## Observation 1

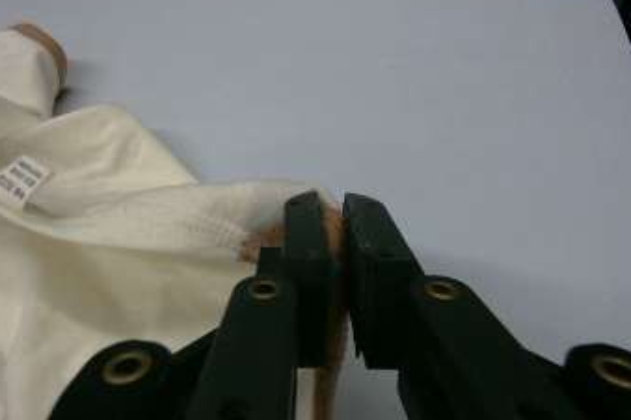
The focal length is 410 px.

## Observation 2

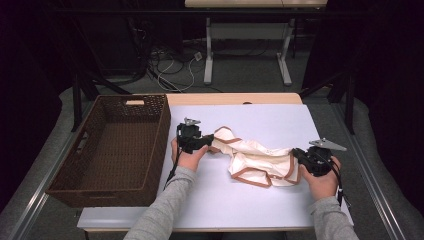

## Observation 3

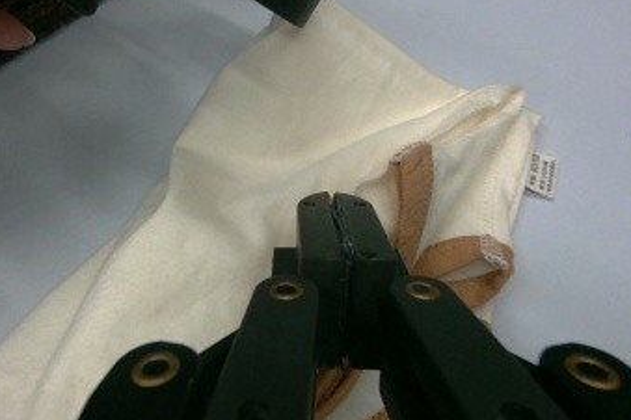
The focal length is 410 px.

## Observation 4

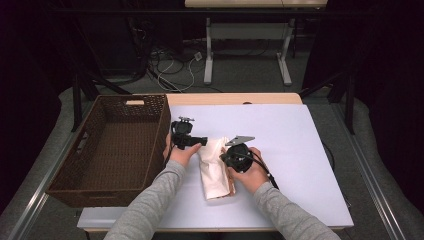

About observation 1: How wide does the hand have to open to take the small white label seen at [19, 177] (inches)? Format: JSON {"estimate_in": 0.6}
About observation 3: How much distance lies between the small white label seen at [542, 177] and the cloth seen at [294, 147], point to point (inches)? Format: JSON {"estimate_in": 3.9}
